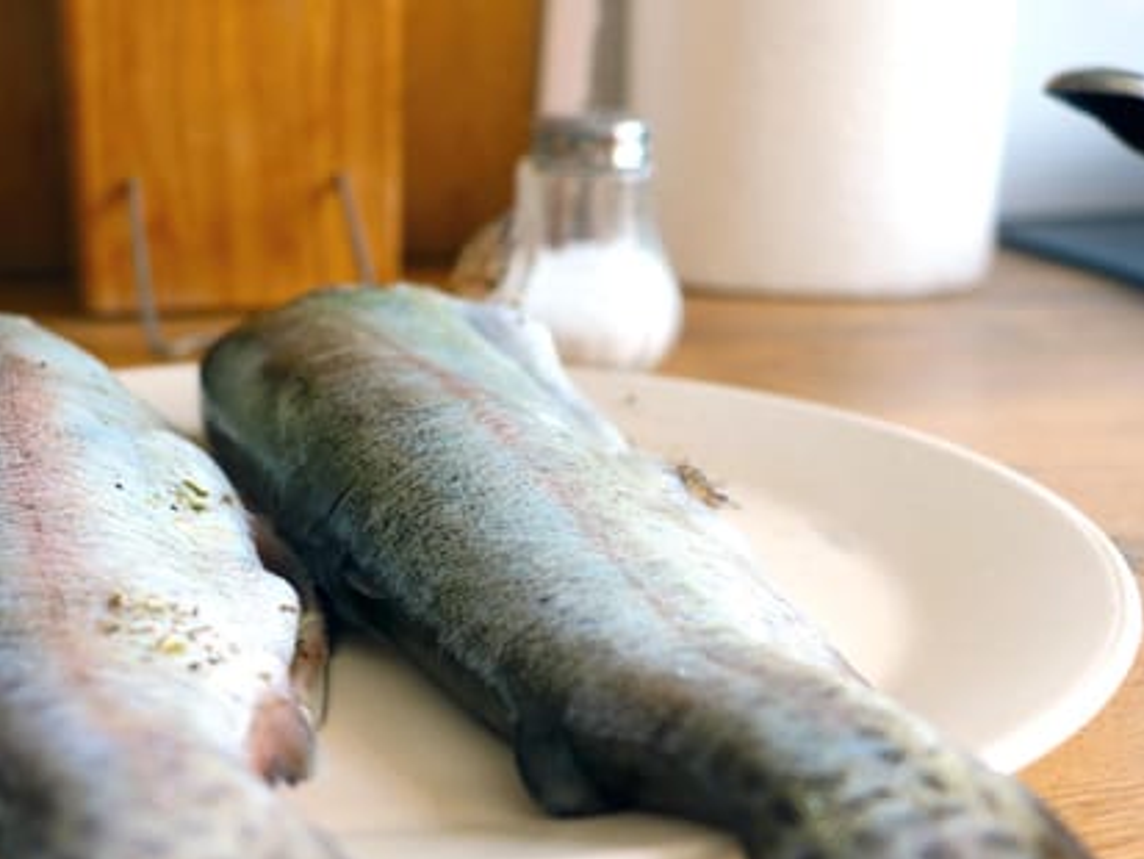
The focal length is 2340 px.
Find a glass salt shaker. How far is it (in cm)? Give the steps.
Position in the image: (588, 245)
Endpoints: (563, 117), (613, 367)
Size in pixels = √((613 − 563)² + (367 − 117)²) = 255 px
True size ≈ 9.3 cm
Distance from the camera = focal length × true size ÷ size in pixels = 2340 × 9.3 ÷ 255 = 85.3 cm
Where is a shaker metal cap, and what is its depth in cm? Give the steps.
Position in the image: (591, 142)
Endpoints: (533, 139), (649, 145)
Size in pixels = √((649 − 533)² + (145 − 139)²) = 116 px
True size ≈ 4.2 cm
Distance from the camera = focal length × true size ÷ size in pixels = 2340 × 4.2 ÷ 116 = 84.7 cm
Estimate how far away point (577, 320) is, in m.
0.843
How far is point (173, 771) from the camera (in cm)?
48.6
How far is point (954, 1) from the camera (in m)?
0.937
